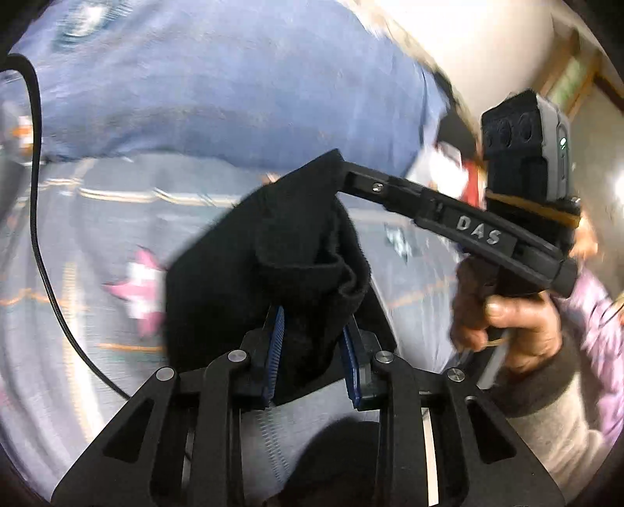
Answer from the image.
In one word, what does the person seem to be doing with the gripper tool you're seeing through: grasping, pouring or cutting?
Grasping
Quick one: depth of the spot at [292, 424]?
~7 inches
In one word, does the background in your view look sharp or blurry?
Blurry
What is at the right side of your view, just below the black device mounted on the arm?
It is a person's hand.
